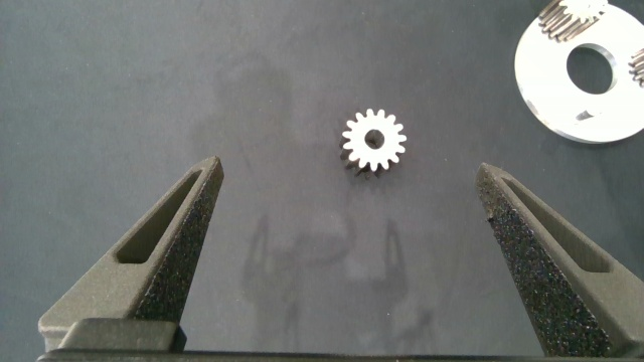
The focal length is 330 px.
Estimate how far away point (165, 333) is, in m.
0.062
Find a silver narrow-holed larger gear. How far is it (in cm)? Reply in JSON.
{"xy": [372, 137], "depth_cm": 26.8}
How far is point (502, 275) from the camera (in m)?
0.271
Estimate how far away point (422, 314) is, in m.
0.263
